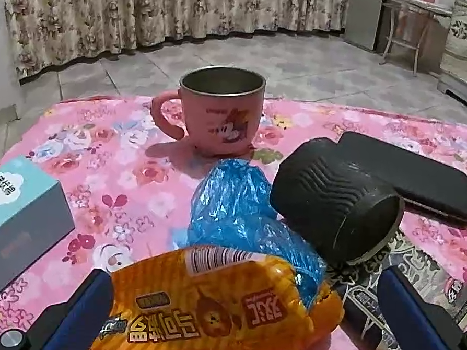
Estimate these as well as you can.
Prompt: If the photo were rotated 180 degrees, which side of the tipped black cup would the orange snack wrapper be on, left or right?
Response: Right.

Prompt: Which side of the black phone, left or right in the camera view, faces away from the tipped black cup?
Response: Right.

Prompt: If the arms must not cross, with one working from the image's left and the other from its right, which object goes to the left arm, the orange snack wrapper or the black phone?
Response: The orange snack wrapper.

Prompt: Trimming the image from the bottom edge upward, which of the orange snack wrapper or the black phone stays visible longer?
Response: The black phone.

Prompt: A robot ignoring depth compares the image sizes of the tipped black cup and the pink mug. Would it underestimate or overestimate the true size of the tipped black cup relative to the pink mug?
Response: Overestimate.

Prompt: Which half of the photo should I crop off to keep the part of the small white-and-blue box at (2, 230), left or right?
Response: Right.

